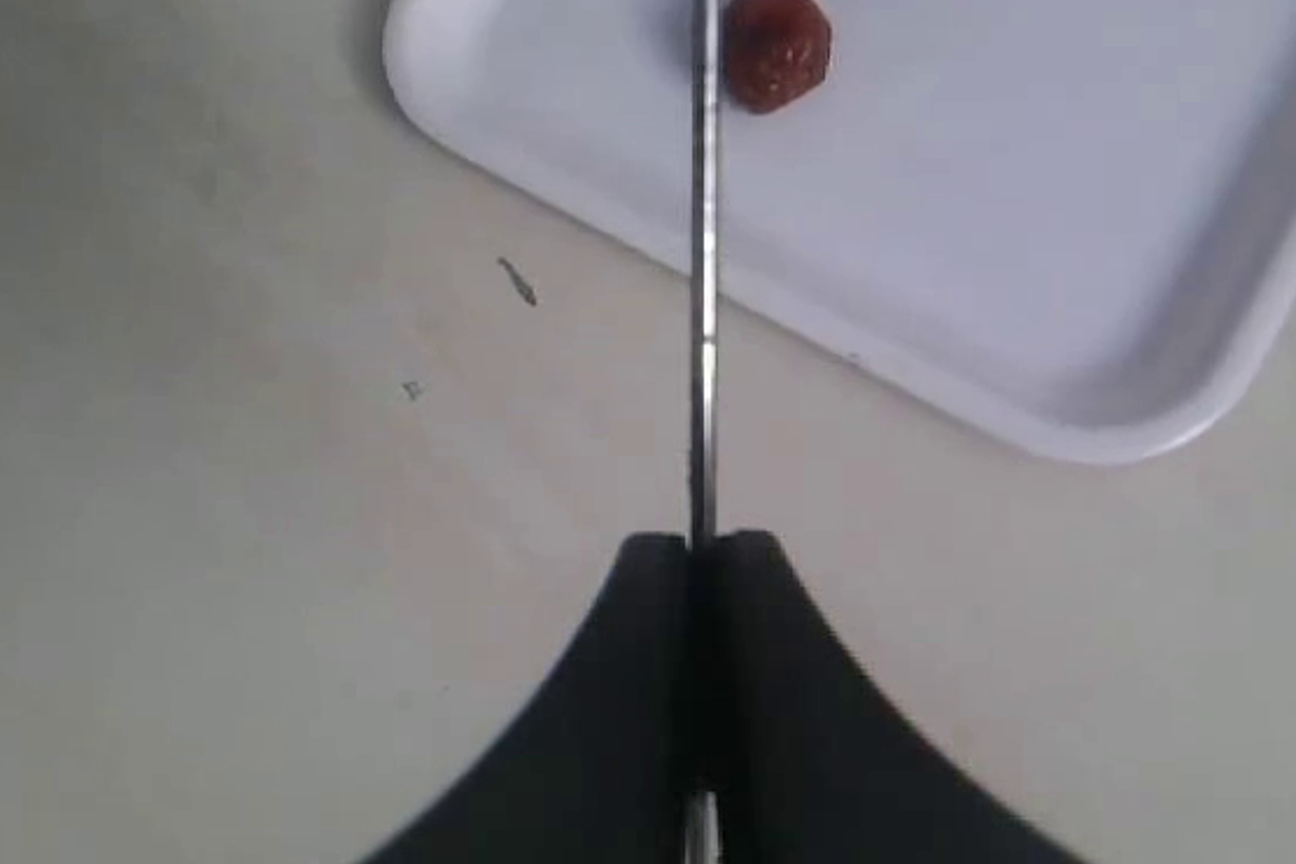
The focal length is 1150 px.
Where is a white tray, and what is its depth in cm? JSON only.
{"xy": [1136, 12], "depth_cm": 23.6}
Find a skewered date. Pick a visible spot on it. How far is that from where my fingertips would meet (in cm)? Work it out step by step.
Where the fingertips would meet: pixel (703, 622), depth ≈ 12.0 cm
Skewered date: pixel (777, 31), depth ≈ 23.2 cm
Ahead = object depth - fingertip depth = 23.2 - 12.0 = 11.2 cm
Right of the fingertips ≈ 1.6 cm
Down from the fingertips ≈ -8.8 cm
Total distance = √(ahead² + right² + down²) = √(11.2² + 1.6² + (-8.8)²) = 14.3 cm
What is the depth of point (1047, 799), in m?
0.20
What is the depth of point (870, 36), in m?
0.24
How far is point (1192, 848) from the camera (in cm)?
19.4
